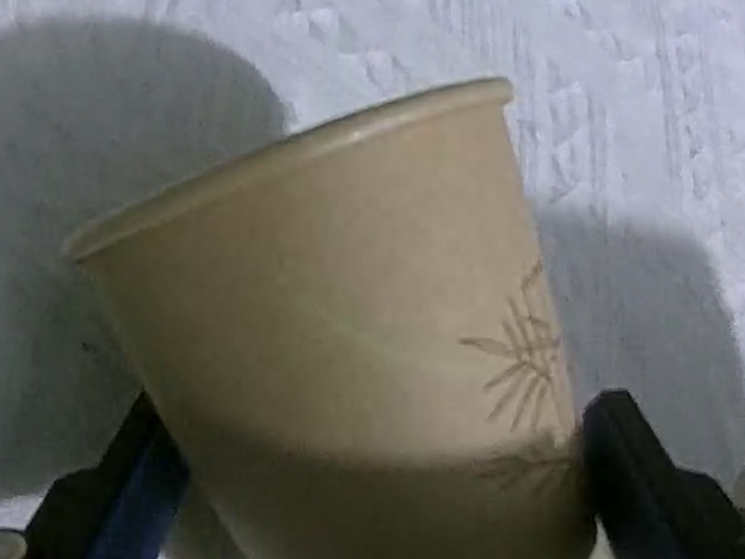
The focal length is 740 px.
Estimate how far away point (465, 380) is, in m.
0.086
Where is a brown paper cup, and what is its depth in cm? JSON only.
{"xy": [333, 315], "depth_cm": 8.1}
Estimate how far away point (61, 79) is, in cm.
13.6
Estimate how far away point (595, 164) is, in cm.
21.7
